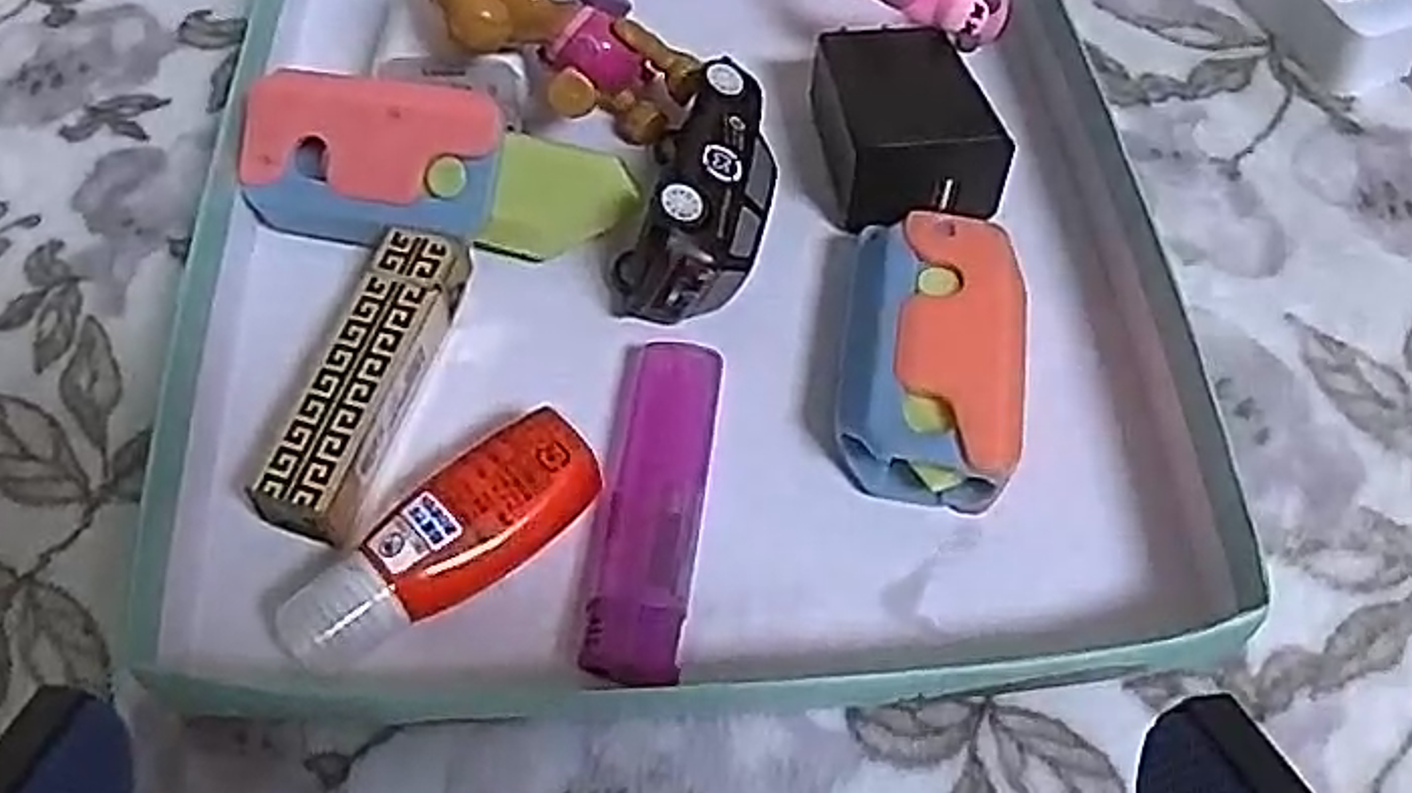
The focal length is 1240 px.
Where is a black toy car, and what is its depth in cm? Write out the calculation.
Pixel: (706, 190)
Edges: (652, 177), (769, 223)
Span in the image = √((769 - 652)² + (223 - 177)²) = 126 px
True span ≈ 3.0 cm
Depth = focal length · true span / span in the image = 1240 · 3.0 / 126 = 29.5 cm
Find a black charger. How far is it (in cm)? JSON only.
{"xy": [907, 129], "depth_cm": 29.9}
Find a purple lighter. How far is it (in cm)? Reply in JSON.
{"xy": [655, 512], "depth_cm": 26.0}
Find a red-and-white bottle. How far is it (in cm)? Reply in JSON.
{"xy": [464, 532], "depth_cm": 24.8}
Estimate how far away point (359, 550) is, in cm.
24.8
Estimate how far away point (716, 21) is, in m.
0.37
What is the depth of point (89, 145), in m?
0.35
